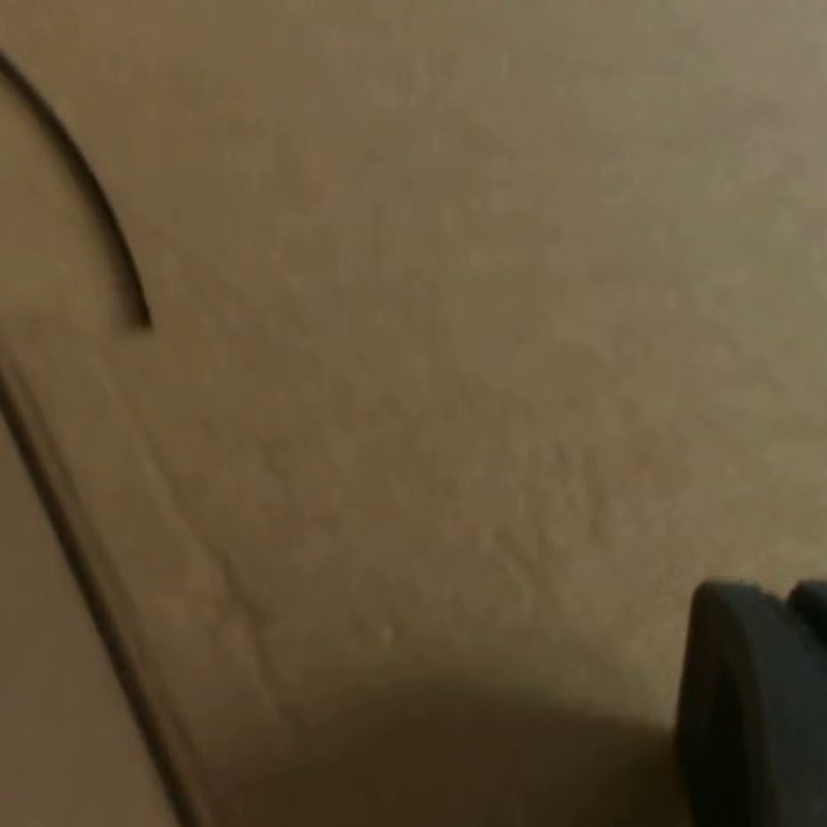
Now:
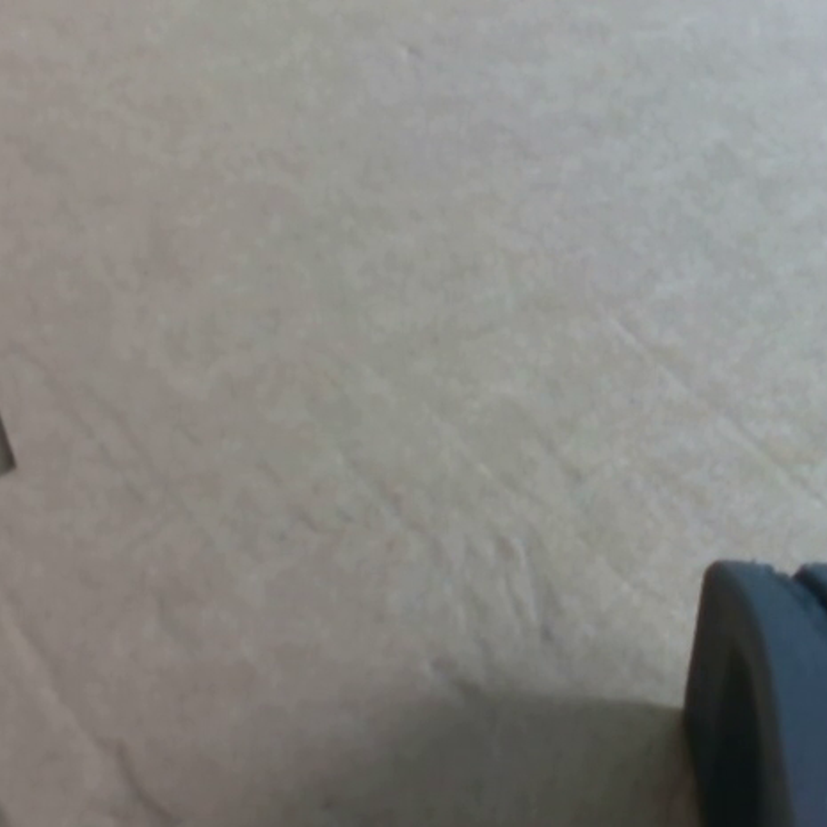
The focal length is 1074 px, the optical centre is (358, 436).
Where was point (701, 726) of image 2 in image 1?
on the gripper
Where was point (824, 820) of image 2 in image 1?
on the gripper
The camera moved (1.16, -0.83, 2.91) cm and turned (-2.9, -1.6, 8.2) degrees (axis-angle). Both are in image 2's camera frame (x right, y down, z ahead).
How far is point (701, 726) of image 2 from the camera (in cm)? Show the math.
Same point in image 1: it moves with the camera, so can't triangulate
Estimated depth: about 11.2 cm
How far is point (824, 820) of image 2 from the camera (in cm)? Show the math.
Same point in image 1: it moves with the camera, so can't triangulate
Estimated depth: about 7.3 cm
